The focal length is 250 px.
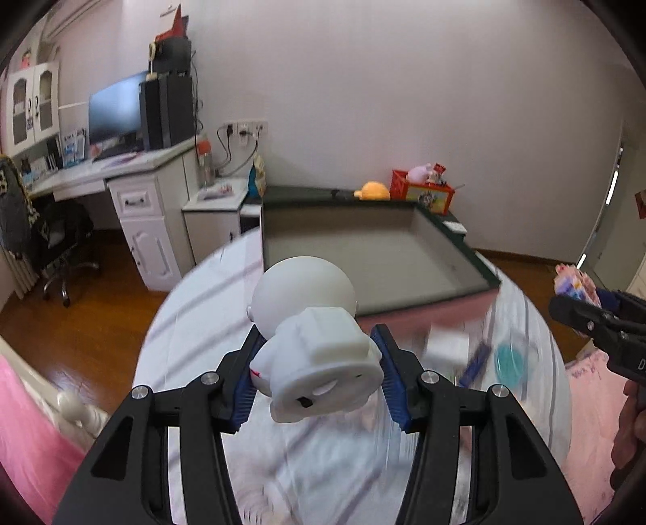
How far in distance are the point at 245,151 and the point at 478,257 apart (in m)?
1.31

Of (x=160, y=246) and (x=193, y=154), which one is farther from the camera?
(x=193, y=154)

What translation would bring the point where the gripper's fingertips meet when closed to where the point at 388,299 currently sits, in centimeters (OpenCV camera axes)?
(8.7, 0.7, 16.4)

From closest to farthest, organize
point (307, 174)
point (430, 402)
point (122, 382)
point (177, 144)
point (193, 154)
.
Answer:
point (430, 402) → point (122, 382) → point (177, 144) → point (193, 154) → point (307, 174)

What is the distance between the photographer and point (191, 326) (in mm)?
241

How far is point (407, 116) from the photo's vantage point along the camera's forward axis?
1144 mm

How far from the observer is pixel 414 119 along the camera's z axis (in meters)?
1.15

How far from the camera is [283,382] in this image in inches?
2.77

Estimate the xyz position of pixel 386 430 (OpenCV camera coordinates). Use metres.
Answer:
(0.059, 0.140, 0.173)

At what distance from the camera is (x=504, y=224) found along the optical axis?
1539 mm

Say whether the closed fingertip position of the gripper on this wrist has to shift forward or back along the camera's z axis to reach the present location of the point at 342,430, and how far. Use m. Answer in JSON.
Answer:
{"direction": "forward", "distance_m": 0.042}

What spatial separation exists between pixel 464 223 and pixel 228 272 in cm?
173.6

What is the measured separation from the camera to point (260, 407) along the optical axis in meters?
0.18

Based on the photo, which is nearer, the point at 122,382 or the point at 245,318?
the point at 245,318

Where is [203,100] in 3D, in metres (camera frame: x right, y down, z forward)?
(-0.631, -0.922, 1.054)

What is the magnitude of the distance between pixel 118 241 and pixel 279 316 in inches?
84.87

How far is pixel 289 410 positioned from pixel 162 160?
1.10m

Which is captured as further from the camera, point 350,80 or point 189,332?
point 350,80

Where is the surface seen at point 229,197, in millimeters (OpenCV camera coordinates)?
(-433, -341, 1153)

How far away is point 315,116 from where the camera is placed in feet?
3.80

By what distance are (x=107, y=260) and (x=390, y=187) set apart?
2023 millimetres

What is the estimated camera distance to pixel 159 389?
0.580 feet

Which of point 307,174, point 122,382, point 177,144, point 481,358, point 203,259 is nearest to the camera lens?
point 481,358

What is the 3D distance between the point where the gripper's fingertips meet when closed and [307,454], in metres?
0.12

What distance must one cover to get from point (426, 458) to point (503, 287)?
408mm

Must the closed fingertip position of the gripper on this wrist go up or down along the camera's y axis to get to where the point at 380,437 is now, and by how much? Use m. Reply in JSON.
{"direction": "down", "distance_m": 0.109}

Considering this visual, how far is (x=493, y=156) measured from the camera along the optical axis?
4.043ft
